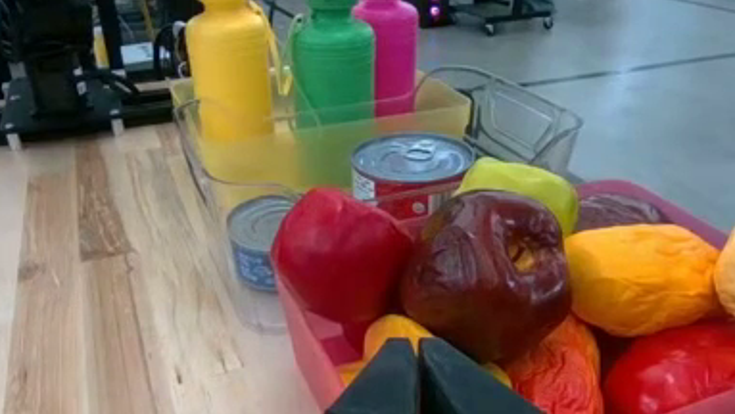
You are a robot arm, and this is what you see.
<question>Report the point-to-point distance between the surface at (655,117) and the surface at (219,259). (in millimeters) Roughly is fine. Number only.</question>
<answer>3238</answer>
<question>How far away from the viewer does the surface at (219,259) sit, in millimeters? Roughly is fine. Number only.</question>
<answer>466</answer>
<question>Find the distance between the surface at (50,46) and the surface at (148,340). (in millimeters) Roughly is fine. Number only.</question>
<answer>426</answer>
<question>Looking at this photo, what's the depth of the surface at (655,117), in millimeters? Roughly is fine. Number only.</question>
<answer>3252</answer>
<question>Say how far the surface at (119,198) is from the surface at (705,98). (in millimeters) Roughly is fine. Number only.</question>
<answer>3677</answer>
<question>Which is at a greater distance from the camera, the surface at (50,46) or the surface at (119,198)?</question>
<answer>surface at (50,46)</answer>
